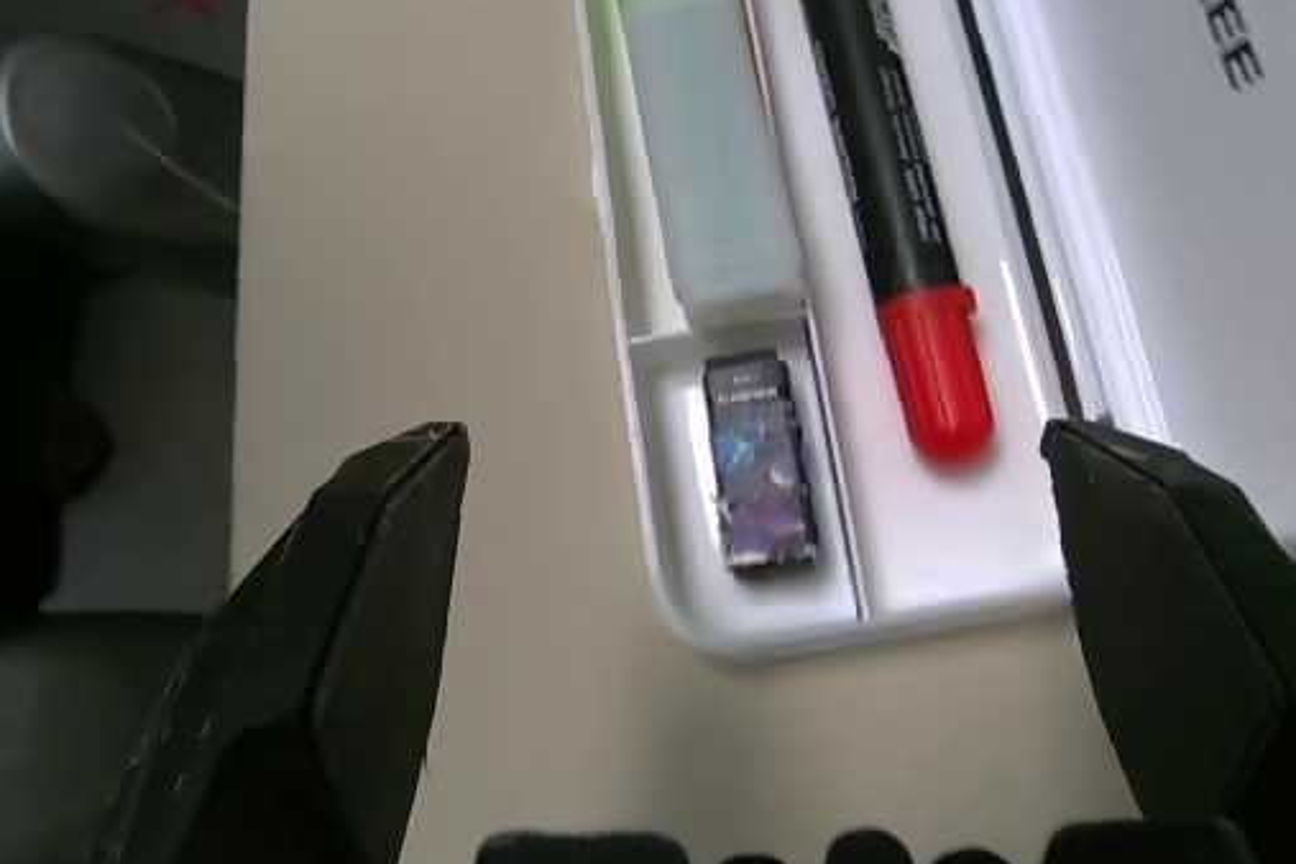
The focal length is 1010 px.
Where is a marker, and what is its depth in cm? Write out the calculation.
Location: (924, 300)
Edge pixels: (848, 201), (933, 180)
Span in pixels = √((933 − 848)² + (201 − 180)²) = 88 px
Actual span ≈ 1.7 cm
Distance = focal length × actual span ÷ span in pixels = 1010 × 1.7 ÷ 88 = 19.5 cm
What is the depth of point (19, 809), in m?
0.316
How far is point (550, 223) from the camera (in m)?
0.224
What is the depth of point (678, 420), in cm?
20.4
